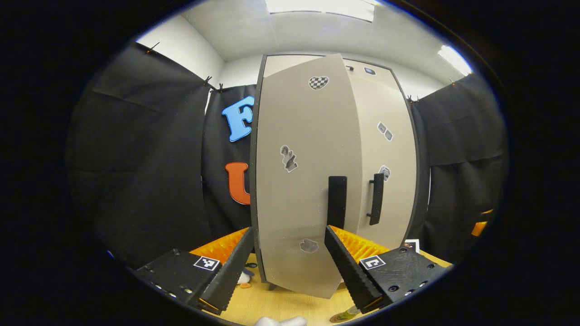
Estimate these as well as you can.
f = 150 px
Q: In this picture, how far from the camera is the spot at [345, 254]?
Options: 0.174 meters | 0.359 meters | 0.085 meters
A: 0.085 meters
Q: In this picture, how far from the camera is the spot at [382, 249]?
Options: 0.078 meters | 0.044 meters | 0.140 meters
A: 0.078 meters
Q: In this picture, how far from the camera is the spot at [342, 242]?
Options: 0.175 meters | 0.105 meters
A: 0.105 meters
